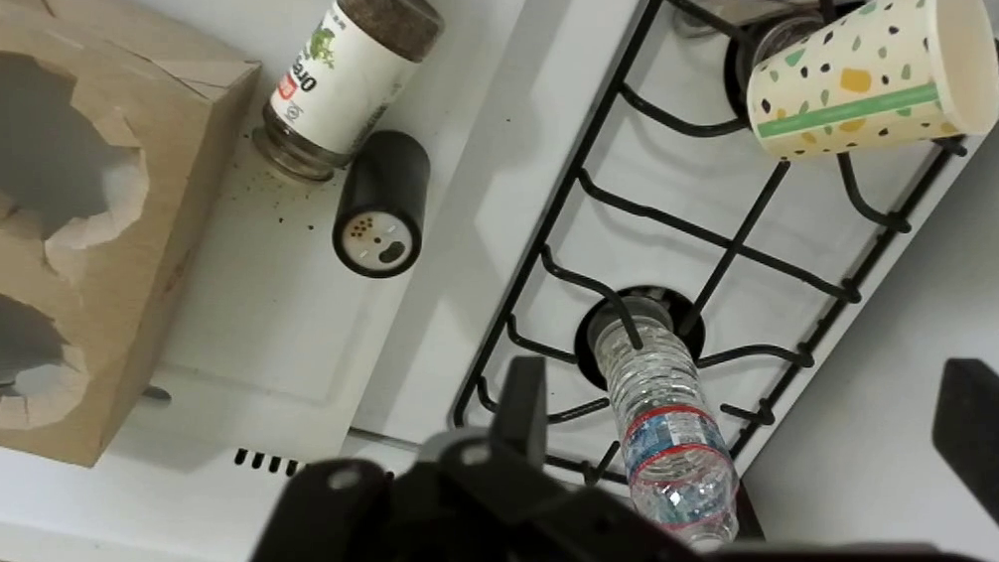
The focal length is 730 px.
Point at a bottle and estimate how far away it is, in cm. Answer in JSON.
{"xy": [682, 477], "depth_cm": 40.7}
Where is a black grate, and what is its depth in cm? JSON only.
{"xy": [660, 0], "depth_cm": 41.2}
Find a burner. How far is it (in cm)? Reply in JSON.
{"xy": [669, 298], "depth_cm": 53.0}
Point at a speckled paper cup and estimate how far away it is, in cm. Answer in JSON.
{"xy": [886, 79], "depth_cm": 34.9}
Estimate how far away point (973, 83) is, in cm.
36.0
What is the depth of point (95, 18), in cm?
30.8
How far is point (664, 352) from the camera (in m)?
0.496
